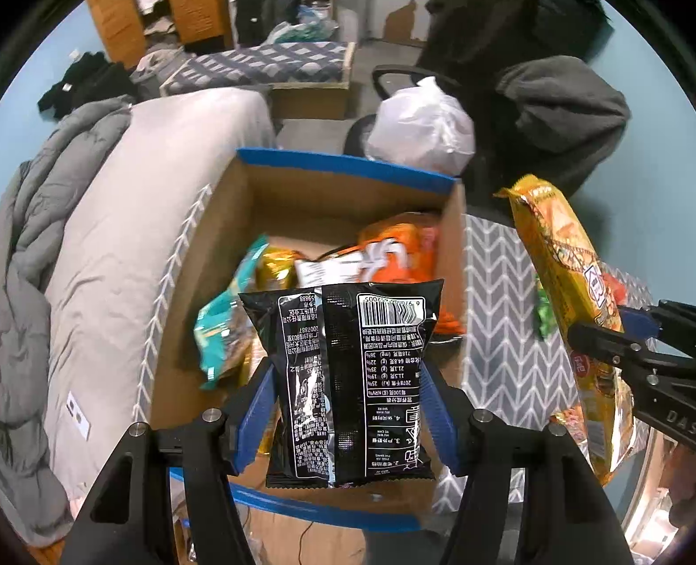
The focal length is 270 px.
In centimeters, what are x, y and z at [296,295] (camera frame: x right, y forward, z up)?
(-2.1, 11.2, -0.6)

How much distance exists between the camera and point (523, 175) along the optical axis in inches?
19.86

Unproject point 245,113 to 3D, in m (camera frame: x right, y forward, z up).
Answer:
(-0.376, 0.810, 0.631)

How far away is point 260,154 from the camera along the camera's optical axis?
23.8cm

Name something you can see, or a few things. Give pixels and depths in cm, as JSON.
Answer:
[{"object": "open cardboard box", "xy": [347, 167], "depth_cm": 24.1}, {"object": "black snack bag", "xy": [347, 383], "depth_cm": 11.0}]

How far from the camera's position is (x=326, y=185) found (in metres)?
0.271

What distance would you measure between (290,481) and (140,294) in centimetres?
67.5

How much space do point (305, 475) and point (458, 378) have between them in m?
0.123

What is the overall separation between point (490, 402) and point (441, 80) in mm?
827

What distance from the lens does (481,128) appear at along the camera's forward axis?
657 millimetres

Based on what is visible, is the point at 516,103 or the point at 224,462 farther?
the point at 516,103

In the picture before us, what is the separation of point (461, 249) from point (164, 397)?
0.276 meters

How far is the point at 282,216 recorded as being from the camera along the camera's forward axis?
327 mm

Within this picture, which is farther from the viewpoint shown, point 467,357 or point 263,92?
point 263,92

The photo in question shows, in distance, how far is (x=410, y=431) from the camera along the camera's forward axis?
0.352 feet

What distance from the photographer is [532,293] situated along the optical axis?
0.315m

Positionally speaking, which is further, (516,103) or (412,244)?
(516,103)

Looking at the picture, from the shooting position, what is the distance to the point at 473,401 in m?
0.267
